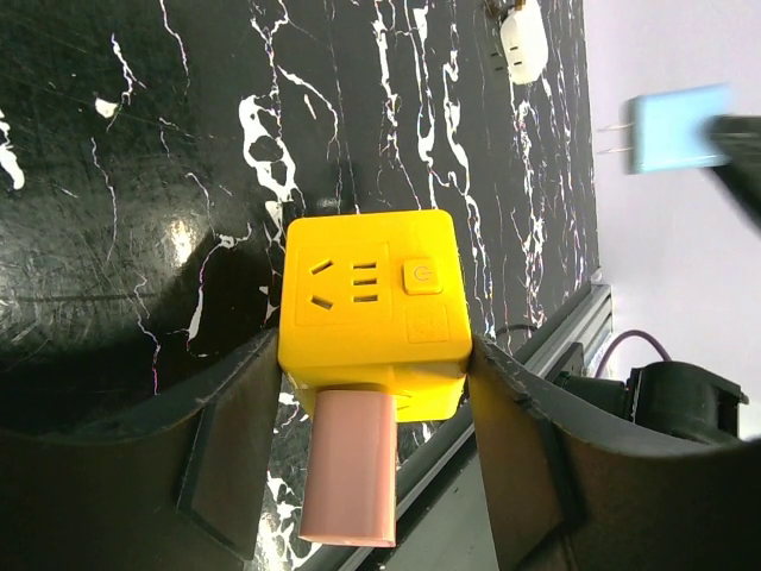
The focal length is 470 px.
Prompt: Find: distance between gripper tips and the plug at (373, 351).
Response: 12 millimeters

